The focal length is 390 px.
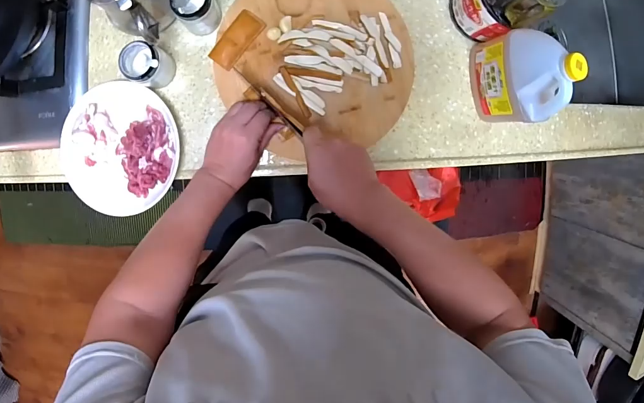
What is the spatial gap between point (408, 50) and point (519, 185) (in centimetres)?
129.5

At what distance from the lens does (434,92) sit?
2.103ft

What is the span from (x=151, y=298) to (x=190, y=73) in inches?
15.10

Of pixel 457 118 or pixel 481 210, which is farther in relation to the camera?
pixel 481 210

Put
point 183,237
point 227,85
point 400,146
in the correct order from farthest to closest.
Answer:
point 400,146
point 227,85
point 183,237

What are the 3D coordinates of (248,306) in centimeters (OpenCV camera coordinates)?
(-6.7, 10.2, 35.8)

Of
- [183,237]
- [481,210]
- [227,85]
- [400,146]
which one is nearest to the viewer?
[183,237]

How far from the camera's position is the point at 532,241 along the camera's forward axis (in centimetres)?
169.3

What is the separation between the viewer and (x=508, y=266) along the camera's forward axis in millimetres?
1733

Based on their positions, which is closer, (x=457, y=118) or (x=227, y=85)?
(x=227, y=85)

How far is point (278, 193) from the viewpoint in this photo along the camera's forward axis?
4.713 feet

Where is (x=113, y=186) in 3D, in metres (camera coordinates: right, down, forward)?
(-0.352, -0.019, 0.592)

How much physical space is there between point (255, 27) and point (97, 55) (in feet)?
0.966

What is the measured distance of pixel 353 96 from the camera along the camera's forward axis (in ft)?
1.995

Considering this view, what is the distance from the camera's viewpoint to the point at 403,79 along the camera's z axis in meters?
0.611

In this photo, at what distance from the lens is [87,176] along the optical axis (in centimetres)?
57.6

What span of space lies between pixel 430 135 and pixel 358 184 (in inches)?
9.34

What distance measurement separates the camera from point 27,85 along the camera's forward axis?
1.834 ft

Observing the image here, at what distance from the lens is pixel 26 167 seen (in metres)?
0.591

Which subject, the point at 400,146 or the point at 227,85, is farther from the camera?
the point at 400,146

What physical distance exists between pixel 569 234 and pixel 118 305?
164.4cm

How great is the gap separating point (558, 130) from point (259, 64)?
60.7 centimetres

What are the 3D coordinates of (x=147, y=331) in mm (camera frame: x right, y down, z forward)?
(-176, 141, 362)
